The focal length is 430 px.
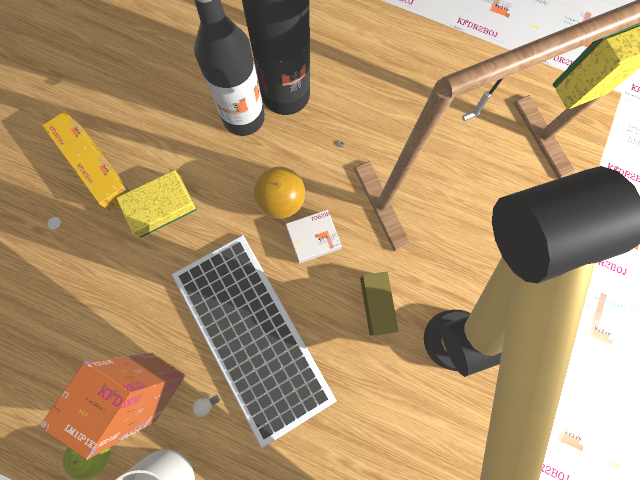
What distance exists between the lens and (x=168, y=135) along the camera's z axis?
2.460 feet

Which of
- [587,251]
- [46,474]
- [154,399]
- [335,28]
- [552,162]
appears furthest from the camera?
[335,28]

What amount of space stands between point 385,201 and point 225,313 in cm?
30.8

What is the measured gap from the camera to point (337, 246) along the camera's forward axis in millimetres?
684

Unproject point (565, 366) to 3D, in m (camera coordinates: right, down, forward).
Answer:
(0.209, 0.107, 0.362)

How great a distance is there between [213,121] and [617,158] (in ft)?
5.346

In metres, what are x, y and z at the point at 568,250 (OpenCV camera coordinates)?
(0.173, 0.007, 0.297)

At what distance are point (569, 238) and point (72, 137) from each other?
72.9cm

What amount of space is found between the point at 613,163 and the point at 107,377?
1.874m

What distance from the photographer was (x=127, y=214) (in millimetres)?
681

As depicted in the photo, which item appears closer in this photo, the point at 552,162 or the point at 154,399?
the point at 154,399

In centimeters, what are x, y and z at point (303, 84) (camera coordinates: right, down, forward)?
(-2.7, -25.4, 69.7)

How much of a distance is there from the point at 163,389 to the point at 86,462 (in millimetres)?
147

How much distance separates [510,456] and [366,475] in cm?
29.3

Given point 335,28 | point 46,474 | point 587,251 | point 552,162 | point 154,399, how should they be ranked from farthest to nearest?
point 335,28
point 552,162
point 46,474
point 154,399
point 587,251

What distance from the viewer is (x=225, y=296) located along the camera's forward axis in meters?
0.674

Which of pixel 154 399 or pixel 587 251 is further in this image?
pixel 154 399

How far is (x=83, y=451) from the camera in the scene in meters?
0.447

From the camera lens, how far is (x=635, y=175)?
1.649 metres

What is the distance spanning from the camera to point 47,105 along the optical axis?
2.485 feet

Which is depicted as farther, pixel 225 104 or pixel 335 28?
pixel 335 28

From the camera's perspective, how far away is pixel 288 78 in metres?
0.656

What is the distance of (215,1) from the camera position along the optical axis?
48.7 centimetres
